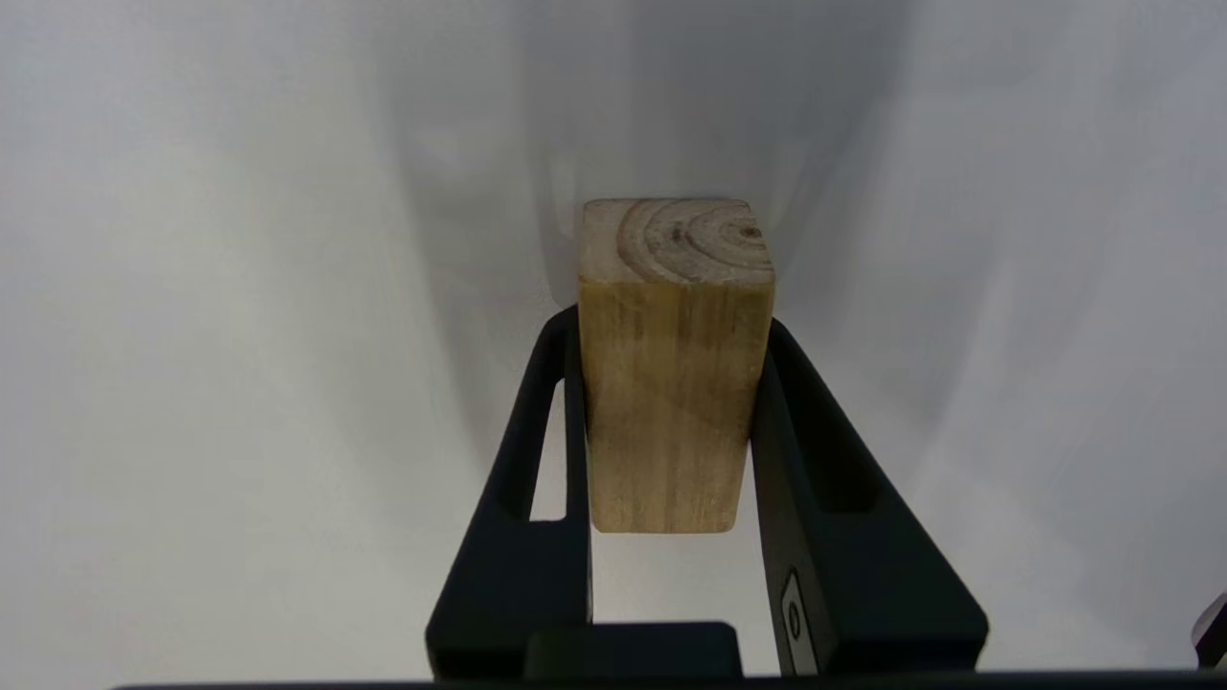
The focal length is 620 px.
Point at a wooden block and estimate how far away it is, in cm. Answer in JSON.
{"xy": [675, 262], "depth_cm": 9.0}
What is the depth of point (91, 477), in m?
0.155
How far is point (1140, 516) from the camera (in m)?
0.173
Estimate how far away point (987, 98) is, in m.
0.102
